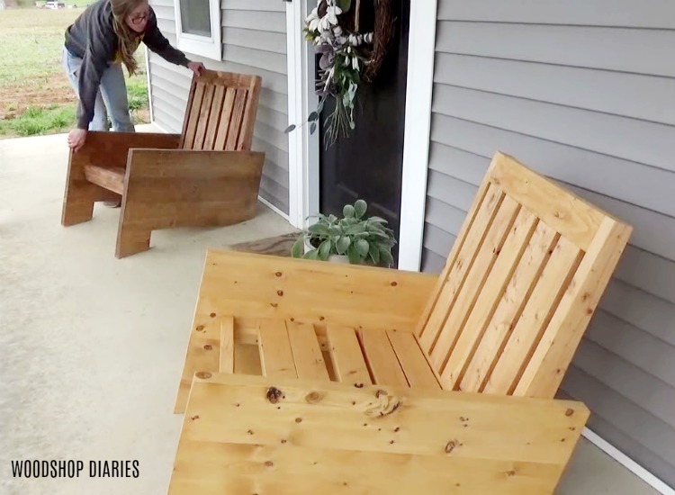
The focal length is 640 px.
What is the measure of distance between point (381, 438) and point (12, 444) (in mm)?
1193

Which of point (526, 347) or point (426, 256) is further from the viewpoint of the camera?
point (426, 256)

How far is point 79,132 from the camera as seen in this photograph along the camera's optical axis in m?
3.35

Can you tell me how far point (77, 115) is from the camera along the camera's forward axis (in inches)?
134

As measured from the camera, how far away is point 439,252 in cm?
241

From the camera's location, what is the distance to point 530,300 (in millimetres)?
1396

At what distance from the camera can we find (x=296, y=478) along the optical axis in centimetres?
130

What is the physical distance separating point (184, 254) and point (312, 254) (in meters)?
1.16

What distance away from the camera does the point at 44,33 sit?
305 inches

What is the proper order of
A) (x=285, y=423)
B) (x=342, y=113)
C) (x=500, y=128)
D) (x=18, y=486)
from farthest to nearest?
(x=342, y=113) > (x=500, y=128) > (x=18, y=486) > (x=285, y=423)

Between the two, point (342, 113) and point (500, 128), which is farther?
point (342, 113)

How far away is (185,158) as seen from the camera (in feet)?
10.4

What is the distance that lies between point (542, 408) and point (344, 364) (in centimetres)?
55

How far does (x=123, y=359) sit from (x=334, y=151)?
4.97ft

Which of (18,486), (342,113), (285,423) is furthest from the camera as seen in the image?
(342,113)

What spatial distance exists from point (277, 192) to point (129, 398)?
6.41 feet

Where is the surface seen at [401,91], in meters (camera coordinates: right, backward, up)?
(0.26, -2.57, 0.63)

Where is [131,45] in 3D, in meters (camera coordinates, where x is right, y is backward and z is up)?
(-1.11, -3.42, 1.09)

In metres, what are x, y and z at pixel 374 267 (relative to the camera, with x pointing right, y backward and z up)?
(0.11, -1.80, -0.06)

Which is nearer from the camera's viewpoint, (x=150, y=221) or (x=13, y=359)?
(x=13, y=359)

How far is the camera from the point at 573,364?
74.9 inches

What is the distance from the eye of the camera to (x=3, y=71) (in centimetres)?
747

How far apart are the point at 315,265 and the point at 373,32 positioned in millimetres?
1169
